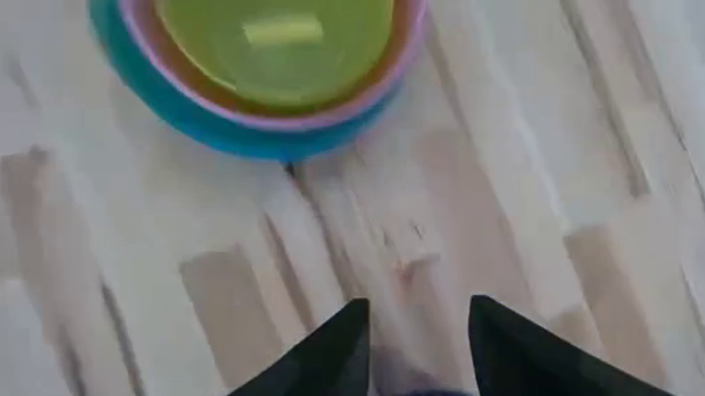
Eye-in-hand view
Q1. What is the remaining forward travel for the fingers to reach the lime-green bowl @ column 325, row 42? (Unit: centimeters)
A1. 16.6 centimeters.

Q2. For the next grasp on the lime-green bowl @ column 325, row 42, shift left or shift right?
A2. Left.

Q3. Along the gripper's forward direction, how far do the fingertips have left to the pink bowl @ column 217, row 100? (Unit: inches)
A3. 5.1 inches.

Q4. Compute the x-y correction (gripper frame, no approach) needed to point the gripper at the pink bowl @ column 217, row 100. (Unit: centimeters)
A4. 9.4 centimeters to the left; 4.7 centimeters up.

